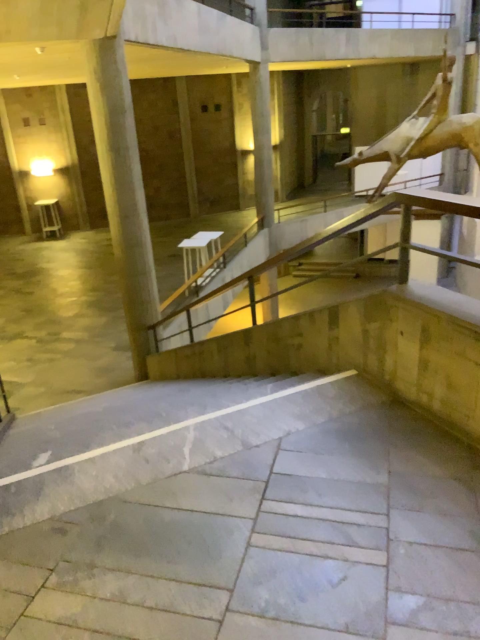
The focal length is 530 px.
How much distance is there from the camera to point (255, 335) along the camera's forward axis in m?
4.09

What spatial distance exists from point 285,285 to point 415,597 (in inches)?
92.8

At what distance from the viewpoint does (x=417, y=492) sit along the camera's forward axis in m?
1.97

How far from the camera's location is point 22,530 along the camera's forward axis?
1.94m

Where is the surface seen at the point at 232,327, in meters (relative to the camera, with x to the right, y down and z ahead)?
(-0.05, 0.12, 4.58)

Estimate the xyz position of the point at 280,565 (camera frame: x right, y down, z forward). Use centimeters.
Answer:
(13, 80, 171)

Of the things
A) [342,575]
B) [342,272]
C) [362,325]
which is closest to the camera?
[342,575]

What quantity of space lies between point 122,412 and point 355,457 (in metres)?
1.87

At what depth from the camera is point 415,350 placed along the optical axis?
7.86ft

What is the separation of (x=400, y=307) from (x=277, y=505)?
1.06 meters

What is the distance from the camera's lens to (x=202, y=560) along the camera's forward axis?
174 centimetres

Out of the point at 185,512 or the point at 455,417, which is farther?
the point at 455,417

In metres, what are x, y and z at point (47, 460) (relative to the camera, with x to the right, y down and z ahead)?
(-0.84, 0.65, 2.36)

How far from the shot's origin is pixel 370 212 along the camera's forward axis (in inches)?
107

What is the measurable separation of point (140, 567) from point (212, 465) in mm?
557

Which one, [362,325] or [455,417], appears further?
[362,325]

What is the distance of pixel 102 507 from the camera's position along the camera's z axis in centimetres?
202

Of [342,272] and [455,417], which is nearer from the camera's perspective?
[455,417]

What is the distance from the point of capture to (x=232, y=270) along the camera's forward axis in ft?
13.6

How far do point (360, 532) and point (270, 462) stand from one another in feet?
1.63

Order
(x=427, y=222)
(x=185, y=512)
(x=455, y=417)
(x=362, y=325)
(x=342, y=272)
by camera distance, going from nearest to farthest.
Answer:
1. (x=185, y=512)
2. (x=455, y=417)
3. (x=427, y=222)
4. (x=362, y=325)
5. (x=342, y=272)

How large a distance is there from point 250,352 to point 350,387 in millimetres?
1523

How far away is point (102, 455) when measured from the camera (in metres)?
2.31
